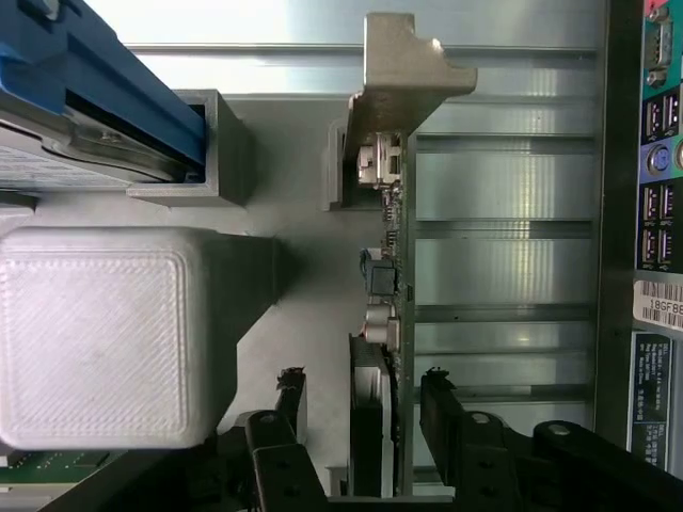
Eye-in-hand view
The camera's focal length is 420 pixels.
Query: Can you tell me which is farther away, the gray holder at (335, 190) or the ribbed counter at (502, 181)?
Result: the ribbed counter
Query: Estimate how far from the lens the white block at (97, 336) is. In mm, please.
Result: 50 millimetres
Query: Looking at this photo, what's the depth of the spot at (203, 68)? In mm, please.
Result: 191 millimetres
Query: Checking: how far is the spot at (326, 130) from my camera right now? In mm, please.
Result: 188 millimetres
